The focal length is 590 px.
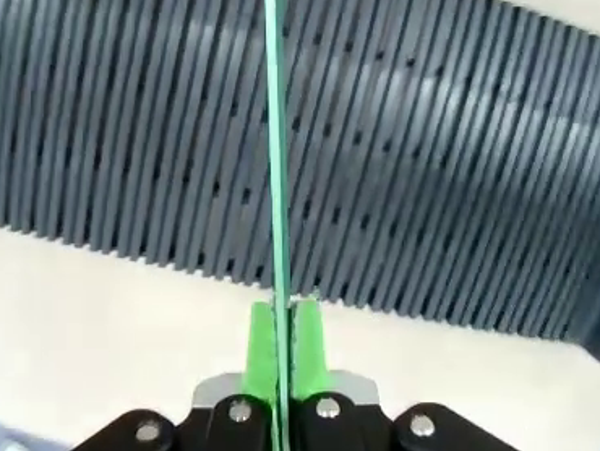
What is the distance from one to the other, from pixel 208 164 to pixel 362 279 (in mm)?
103

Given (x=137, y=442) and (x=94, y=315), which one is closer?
(x=137, y=442)

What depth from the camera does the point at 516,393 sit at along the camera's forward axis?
36.4 cm

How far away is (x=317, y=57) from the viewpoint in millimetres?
275

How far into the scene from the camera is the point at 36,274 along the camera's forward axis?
32.0 centimetres

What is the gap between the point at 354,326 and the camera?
0.33 metres

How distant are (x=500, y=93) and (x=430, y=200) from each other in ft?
0.22

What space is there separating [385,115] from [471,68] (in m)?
0.05

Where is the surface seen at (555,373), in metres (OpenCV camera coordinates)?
(0.172, 0.103, 0.365)

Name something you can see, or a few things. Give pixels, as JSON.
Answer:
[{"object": "PCB", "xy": [276, 138]}]

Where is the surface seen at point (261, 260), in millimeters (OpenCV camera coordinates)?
(-20, 19, 310)

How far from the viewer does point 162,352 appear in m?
0.34

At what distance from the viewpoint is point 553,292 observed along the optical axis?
32.3 cm

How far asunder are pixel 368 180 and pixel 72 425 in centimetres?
25.4

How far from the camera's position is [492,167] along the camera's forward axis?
295 mm

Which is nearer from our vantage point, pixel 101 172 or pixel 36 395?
pixel 101 172

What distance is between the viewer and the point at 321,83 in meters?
0.28

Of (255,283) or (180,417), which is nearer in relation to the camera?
(255,283)
